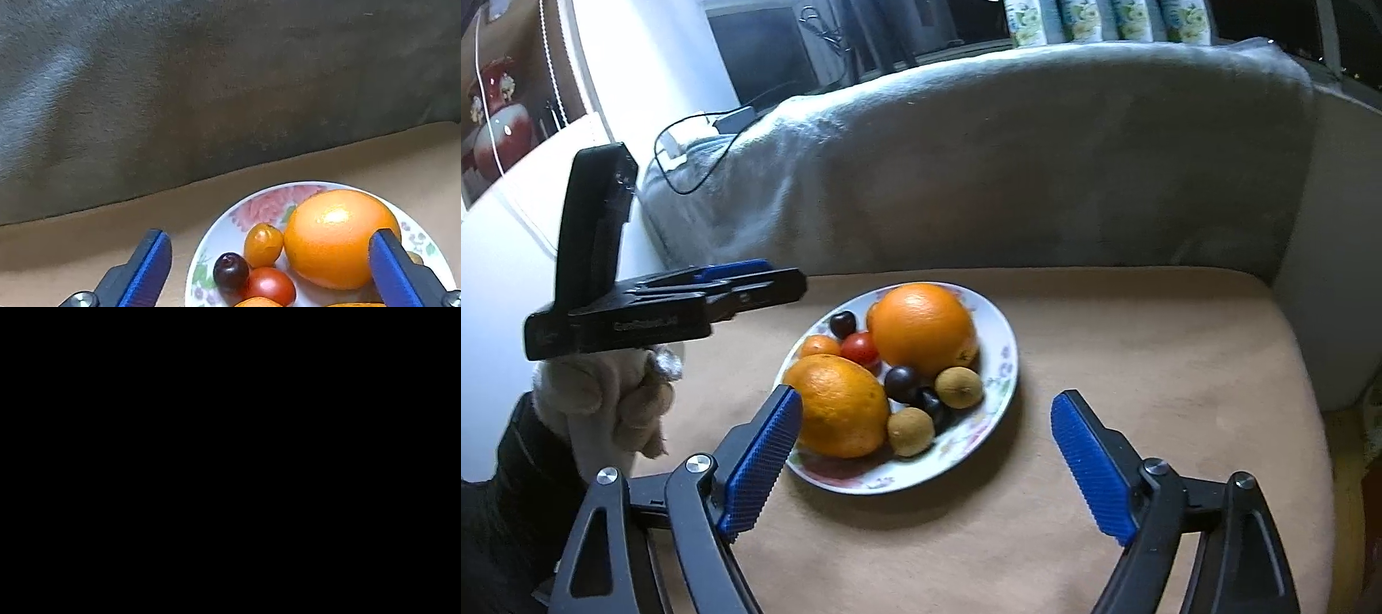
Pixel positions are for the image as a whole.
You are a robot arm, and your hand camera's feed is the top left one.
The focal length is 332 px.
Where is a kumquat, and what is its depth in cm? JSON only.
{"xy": [262, 244], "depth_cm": 19.6}
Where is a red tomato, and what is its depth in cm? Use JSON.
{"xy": [272, 287], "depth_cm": 18.0}
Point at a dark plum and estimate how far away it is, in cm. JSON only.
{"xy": [231, 271], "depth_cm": 17.4}
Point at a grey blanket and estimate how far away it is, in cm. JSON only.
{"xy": [170, 47], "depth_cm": 15.8}
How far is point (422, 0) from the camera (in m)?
0.227
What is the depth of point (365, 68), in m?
0.252
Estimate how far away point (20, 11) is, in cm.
11.3
